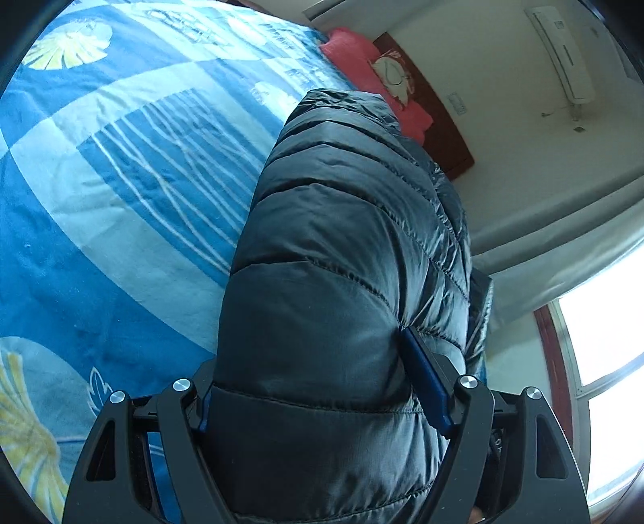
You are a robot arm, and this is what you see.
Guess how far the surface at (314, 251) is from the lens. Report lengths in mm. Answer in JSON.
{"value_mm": 92}
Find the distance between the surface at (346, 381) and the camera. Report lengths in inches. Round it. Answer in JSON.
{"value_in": 3}
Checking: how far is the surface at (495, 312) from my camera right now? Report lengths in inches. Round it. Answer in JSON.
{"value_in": 28}
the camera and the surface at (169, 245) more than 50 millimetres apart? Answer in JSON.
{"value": true}
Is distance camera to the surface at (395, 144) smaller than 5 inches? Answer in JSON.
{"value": false}
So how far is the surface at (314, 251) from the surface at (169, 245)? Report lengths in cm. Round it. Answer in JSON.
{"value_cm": 9}
